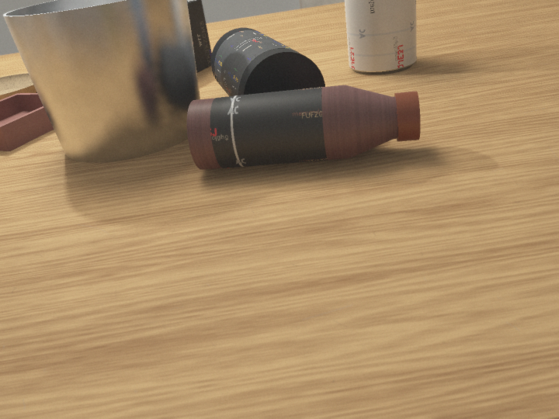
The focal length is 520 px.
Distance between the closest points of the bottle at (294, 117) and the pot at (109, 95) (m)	0.040 metres
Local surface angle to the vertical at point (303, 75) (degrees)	0°
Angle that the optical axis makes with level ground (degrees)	28°
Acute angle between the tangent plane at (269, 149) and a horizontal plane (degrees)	76°
